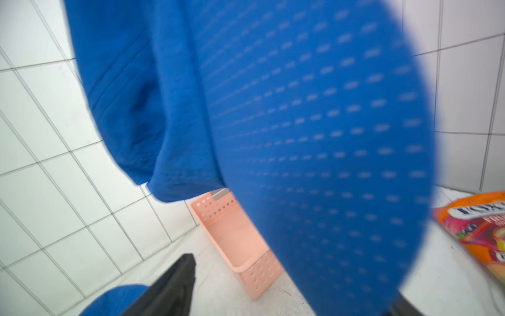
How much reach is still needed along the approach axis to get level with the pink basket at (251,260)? 4.3 inches
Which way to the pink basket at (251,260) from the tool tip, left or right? Left
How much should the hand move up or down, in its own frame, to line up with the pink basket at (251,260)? Down: 6.1 inches
